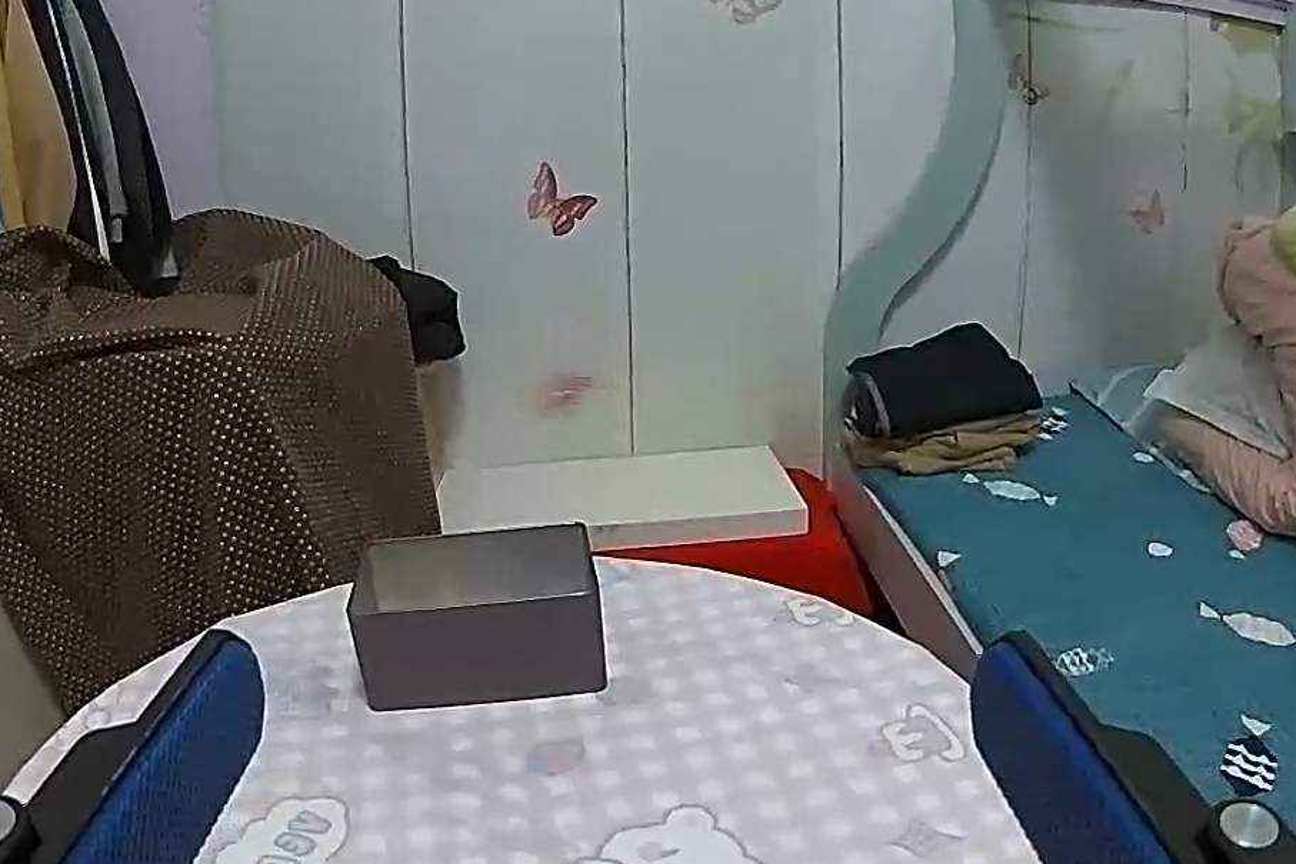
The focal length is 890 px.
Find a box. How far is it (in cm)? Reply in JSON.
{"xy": [469, 619], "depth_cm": 46.9}
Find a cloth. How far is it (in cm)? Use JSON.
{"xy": [167, 463], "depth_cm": 86.8}
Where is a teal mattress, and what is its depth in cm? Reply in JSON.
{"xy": [1128, 560], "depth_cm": 107.8}
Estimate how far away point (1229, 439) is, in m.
1.188
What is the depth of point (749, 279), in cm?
161.9
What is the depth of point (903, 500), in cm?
134.5
